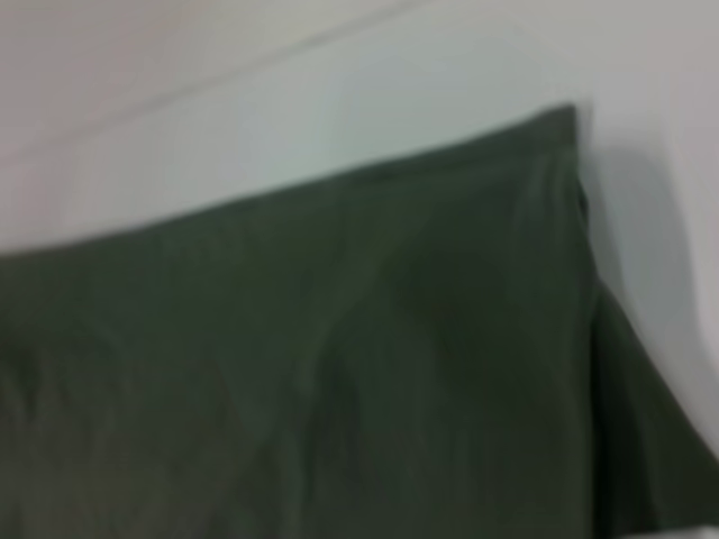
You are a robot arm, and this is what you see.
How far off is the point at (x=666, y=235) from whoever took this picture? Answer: Around 0.269m
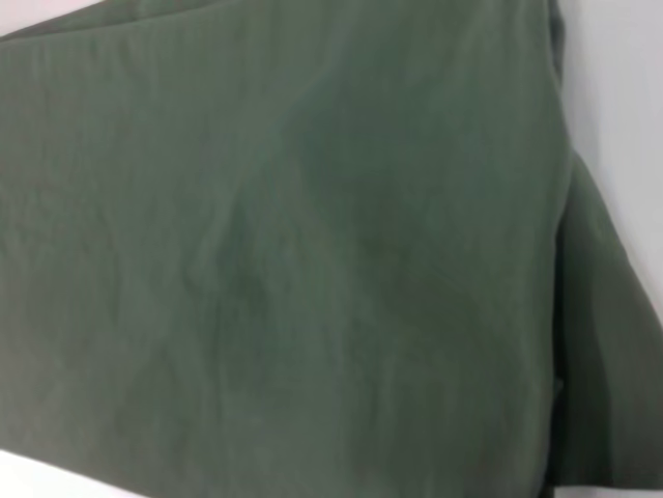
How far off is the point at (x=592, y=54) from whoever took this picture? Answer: Around 0.192m
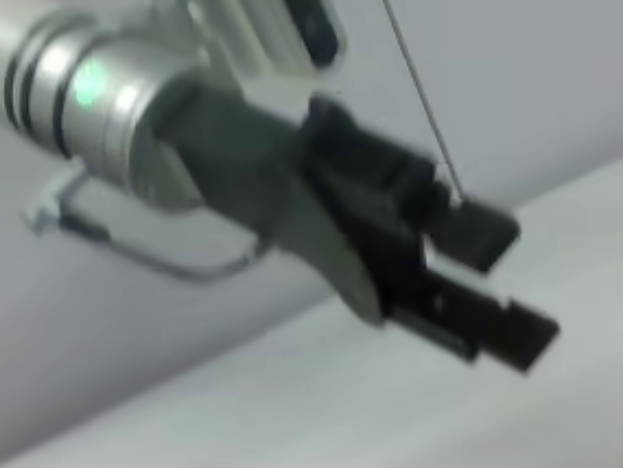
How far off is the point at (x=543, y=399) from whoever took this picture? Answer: Around 0.604m
